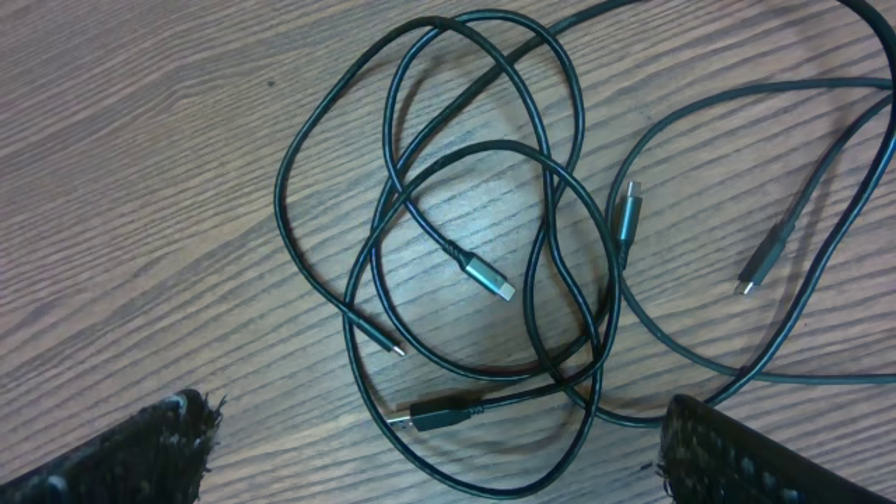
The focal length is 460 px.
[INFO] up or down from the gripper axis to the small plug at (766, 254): down
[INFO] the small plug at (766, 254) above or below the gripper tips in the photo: above
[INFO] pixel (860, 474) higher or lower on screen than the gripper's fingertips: lower
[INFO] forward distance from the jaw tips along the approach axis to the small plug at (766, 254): 12.6 cm
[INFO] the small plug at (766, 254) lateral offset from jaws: 15.4 cm right
